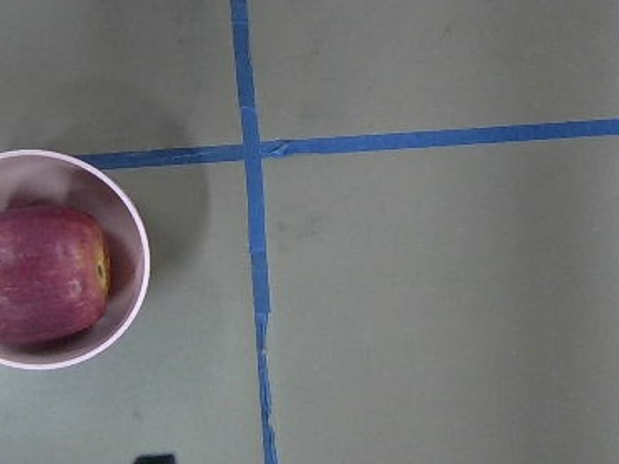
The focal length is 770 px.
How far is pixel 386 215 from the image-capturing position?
477 mm

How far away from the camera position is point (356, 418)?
50.0cm

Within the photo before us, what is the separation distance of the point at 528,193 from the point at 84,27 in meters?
0.286

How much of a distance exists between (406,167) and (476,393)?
154 mm

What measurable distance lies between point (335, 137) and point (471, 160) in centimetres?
8.6

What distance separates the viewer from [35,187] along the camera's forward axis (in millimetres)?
465

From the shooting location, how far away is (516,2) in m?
0.456

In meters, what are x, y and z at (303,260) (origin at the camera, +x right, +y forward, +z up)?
(-0.003, 0.481, -0.017)

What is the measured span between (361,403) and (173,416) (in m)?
0.119

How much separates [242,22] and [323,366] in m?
0.218

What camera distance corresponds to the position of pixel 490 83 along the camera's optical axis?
1.524 feet

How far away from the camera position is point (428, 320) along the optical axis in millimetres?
489

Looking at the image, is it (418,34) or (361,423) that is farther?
(361,423)

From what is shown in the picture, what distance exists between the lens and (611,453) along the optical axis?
511mm

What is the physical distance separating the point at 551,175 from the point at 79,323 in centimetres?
29.5

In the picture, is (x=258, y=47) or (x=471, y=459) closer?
(x=258, y=47)

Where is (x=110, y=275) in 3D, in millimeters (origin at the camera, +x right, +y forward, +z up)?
(-117, 465, -25)

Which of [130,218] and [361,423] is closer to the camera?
[130,218]

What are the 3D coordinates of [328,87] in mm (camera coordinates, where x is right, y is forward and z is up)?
(12, 462, 87)

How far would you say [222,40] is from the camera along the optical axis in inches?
17.94

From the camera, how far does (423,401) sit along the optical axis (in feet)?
1.637
